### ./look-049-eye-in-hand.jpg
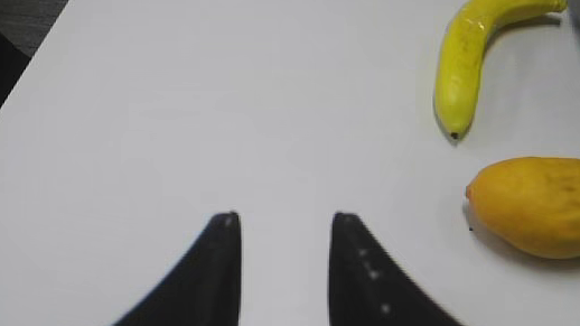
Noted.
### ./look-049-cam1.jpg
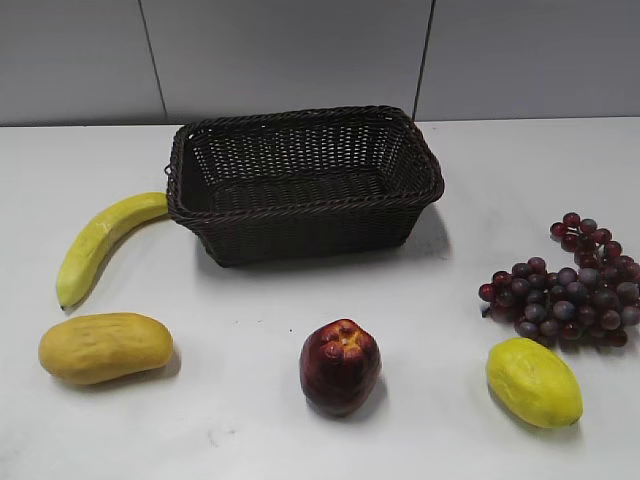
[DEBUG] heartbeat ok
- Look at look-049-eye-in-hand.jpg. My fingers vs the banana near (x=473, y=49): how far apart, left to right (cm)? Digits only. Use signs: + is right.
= 14.0
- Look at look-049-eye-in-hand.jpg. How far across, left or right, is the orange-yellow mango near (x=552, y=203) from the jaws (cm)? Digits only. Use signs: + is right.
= 14.5
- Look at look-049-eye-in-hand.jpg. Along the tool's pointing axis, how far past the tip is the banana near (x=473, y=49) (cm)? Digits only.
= 28.8
